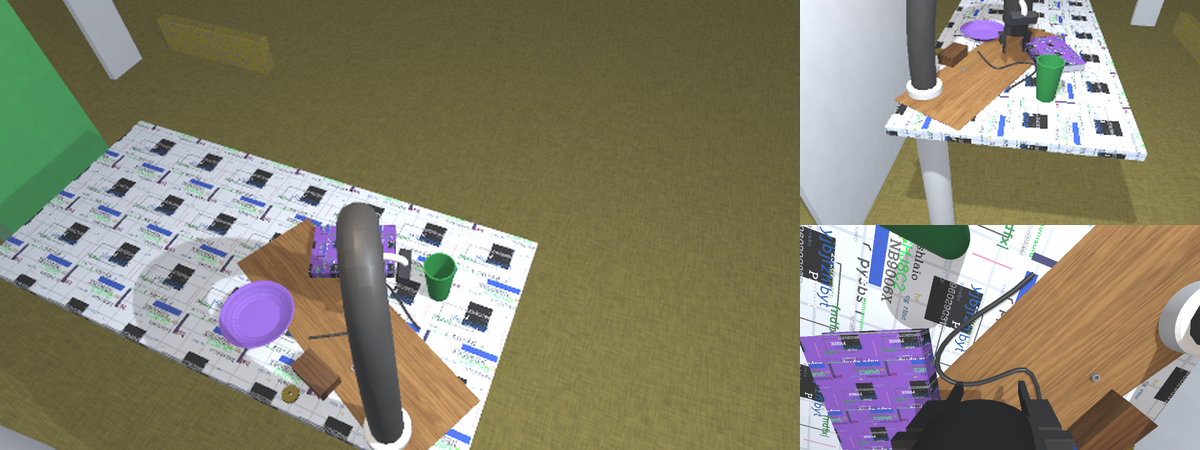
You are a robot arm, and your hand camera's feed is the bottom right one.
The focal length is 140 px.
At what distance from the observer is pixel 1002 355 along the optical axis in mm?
184

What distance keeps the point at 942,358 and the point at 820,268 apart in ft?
0.558

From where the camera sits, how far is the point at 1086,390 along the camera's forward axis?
0.649 feet

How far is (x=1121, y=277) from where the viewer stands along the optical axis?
0.162 m

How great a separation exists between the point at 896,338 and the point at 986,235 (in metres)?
0.150

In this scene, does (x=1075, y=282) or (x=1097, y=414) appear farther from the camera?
(x=1097, y=414)

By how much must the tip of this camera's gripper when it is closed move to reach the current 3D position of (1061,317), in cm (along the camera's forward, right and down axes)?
(4.3, 8.5, -7.0)

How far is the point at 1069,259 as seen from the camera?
0.157m

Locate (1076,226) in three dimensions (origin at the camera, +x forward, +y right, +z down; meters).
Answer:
(0.151, 0.083, -0.120)

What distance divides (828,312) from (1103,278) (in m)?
0.335

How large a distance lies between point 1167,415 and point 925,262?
0.695 m

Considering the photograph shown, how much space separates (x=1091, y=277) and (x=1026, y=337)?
0.334ft

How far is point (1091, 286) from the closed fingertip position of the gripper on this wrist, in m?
0.162

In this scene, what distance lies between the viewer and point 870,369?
163mm

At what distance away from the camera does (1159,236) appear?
15.2cm

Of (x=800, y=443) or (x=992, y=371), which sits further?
(x=800, y=443)

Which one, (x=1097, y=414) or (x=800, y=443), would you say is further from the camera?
(x=800, y=443)

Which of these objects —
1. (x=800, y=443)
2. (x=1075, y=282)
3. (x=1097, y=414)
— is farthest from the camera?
(x=800, y=443)

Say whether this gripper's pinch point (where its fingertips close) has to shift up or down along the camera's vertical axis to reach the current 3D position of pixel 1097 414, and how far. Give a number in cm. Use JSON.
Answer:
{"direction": "down", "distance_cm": 6.0}

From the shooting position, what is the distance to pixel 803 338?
0.154m

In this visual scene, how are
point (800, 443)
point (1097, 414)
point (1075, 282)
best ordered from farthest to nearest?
point (800, 443)
point (1097, 414)
point (1075, 282)

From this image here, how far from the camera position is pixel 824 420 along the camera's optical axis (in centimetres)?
20.9

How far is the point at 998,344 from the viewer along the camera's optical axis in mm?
181

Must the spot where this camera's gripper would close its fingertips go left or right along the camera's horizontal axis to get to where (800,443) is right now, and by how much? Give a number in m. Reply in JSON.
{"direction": "left", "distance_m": 0.307}

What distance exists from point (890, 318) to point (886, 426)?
142 mm

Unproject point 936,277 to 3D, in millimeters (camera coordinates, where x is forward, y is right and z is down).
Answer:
(162, -74, -70)

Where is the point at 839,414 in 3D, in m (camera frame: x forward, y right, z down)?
(0.178, -0.205, 0.099)
